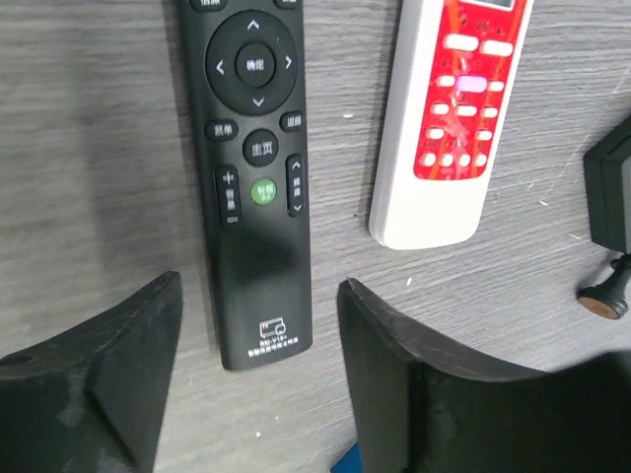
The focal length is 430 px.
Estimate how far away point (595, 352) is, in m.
0.326
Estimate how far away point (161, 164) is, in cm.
14.2
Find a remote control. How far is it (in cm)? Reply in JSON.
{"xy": [240, 34], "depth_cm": 12.5}
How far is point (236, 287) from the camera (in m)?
0.154
